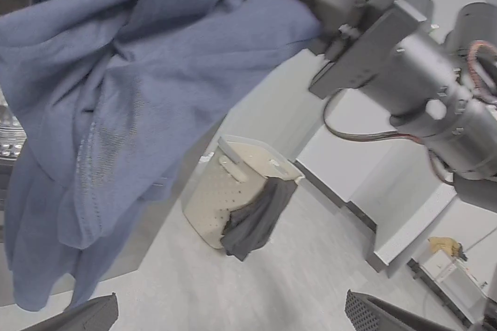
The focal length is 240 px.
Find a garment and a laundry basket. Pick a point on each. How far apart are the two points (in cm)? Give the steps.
Garment: at (249, 224), depth: about 74.0 cm
Laundry basket: at (241, 165), depth: about 74.5 cm
Difference in the image plane: about 18.7 cm
Depth difference = 74.5 - 74.0 = 0.5 cm
Distance = sqrt(difference in the image plane^2 + depth difference^2) = sqrt(18.7^2 + 0.5^2) = 18.7 cm
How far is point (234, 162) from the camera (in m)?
0.755
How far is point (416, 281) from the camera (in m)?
1.842
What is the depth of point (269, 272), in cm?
92.7
